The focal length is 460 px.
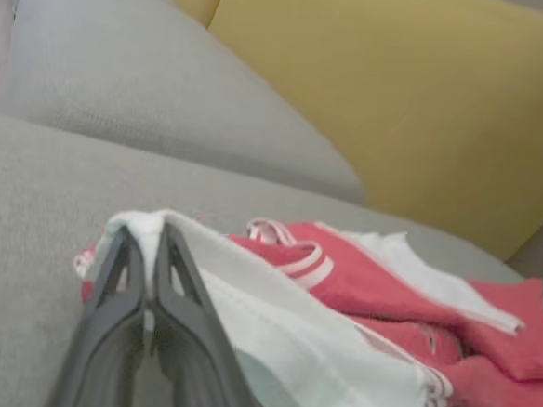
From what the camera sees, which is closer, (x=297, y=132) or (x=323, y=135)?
(x=297, y=132)

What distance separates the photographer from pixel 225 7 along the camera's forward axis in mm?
1519

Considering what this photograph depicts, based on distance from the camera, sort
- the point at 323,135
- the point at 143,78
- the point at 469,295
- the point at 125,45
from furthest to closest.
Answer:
the point at 323,135 > the point at 125,45 > the point at 143,78 > the point at 469,295

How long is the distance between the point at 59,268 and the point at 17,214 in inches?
1.82

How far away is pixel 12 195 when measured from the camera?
236mm

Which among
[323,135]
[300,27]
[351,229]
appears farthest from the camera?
[300,27]

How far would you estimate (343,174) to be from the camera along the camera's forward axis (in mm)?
791

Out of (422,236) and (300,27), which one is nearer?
(422,236)

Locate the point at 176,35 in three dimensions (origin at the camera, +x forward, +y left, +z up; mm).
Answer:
(983, 204, 371)

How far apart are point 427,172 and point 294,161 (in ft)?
0.757

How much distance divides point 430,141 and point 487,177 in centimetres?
9.9

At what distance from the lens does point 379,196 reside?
2.802 ft

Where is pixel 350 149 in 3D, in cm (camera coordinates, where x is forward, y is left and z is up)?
(92.4, -14.3, 10.2)

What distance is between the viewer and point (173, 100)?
0.621 metres

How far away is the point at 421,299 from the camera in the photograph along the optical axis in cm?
32.1

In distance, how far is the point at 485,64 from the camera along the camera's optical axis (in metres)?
0.776

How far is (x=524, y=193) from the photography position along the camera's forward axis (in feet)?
2.815

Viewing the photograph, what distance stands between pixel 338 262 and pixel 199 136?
0.347m

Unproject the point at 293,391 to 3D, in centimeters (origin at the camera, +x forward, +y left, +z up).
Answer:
(13.4, -0.6, -5.3)

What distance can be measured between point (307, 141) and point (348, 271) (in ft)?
1.658

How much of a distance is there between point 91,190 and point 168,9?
3.943 feet

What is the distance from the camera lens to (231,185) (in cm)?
42.7

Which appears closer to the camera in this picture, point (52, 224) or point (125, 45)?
point (52, 224)
